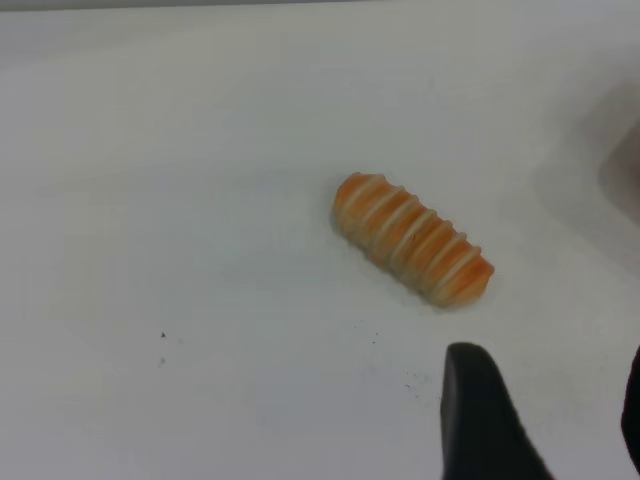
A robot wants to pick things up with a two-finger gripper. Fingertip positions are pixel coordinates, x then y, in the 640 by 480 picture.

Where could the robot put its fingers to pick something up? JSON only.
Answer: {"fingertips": [[392, 286], [424, 202]]}

